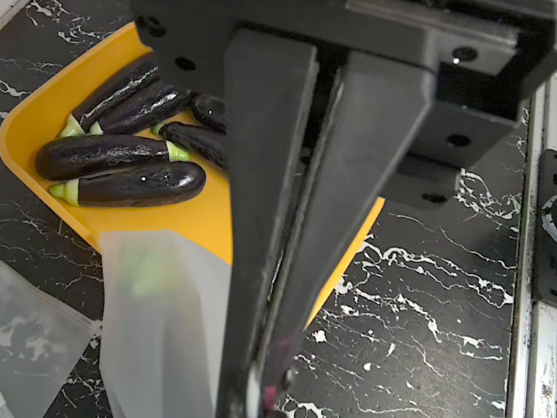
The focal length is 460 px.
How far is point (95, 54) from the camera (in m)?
0.503
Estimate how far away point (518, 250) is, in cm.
51.8
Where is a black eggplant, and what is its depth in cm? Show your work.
Pixel: (74, 157)
Edge pixels: (35, 164), (170, 141)
Size in pixels = √((170 − 35)² + (164 − 141)²) = 137 px
Actual size ≈ 13.9 cm
Distance from the camera = focal length × actual size / size in pixels = 460 × 13.9 / 137 = 46.7 cm
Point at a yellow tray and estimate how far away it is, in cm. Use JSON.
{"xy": [88, 74], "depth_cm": 51.3}
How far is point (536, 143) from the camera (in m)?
0.596
